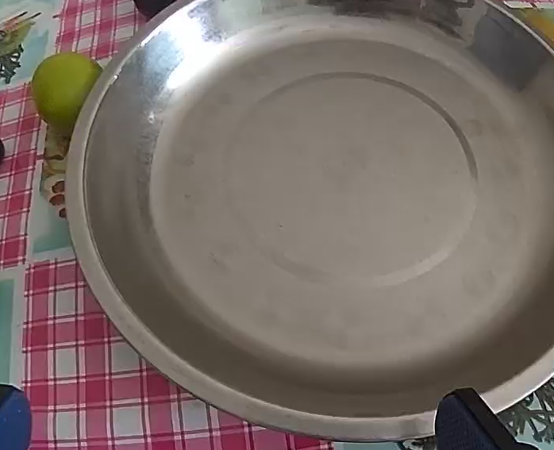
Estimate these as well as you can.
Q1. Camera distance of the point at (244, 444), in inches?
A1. ~6.4 inches

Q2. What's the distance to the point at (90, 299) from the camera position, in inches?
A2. ~7.6 inches

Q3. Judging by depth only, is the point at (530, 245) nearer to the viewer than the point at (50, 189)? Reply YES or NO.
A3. YES

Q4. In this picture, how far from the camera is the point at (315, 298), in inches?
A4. ~7.3 inches

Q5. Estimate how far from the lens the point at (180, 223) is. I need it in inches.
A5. ~8.1 inches

